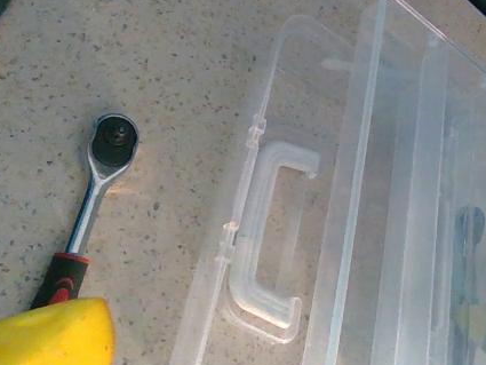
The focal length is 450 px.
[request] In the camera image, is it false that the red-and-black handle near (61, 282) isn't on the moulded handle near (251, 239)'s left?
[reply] yes
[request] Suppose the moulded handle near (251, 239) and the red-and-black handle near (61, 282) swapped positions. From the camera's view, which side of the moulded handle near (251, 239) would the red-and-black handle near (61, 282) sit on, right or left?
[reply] right
